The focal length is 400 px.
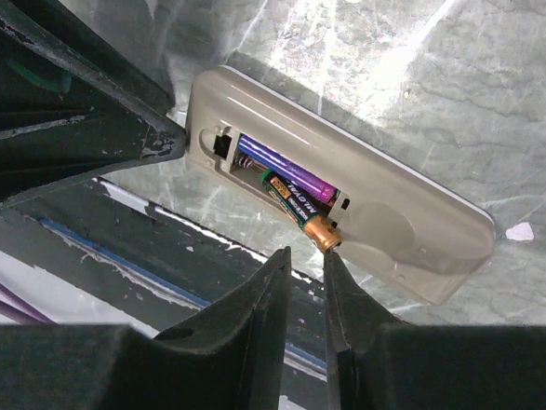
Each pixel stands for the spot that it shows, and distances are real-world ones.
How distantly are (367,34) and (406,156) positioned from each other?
0.047 meters

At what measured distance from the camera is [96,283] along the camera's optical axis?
31.4cm

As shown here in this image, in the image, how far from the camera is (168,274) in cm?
27.1

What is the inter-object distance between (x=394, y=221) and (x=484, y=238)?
32mm

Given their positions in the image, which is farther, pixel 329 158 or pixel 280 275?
pixel 329 158

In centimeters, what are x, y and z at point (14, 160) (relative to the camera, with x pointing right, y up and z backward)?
(-8.5, 1.5, -14.5)

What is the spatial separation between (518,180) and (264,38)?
10.8 centimetres

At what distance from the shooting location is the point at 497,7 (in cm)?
11.4

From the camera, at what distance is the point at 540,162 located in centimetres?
12.9

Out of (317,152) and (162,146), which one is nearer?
(317,152)

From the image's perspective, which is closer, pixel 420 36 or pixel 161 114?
pixel 420 36

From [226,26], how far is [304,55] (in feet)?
0.114

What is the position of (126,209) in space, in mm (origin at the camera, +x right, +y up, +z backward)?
(-87, -3, -256)

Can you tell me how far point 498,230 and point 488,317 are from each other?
47mm

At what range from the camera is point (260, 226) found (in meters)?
0.210

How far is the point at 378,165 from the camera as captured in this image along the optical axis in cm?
14.3

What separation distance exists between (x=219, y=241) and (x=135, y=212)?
0.199ft

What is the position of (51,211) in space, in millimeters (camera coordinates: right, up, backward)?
(-150, -4, -296)

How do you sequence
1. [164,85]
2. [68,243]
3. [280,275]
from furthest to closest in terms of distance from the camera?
[68,243] > [164,85] > [280,275]

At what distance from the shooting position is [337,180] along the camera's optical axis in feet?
0.484

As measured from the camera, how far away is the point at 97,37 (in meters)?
0.158

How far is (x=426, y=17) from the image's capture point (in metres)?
0.125

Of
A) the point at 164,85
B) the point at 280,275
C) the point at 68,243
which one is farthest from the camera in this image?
the point at 68,243
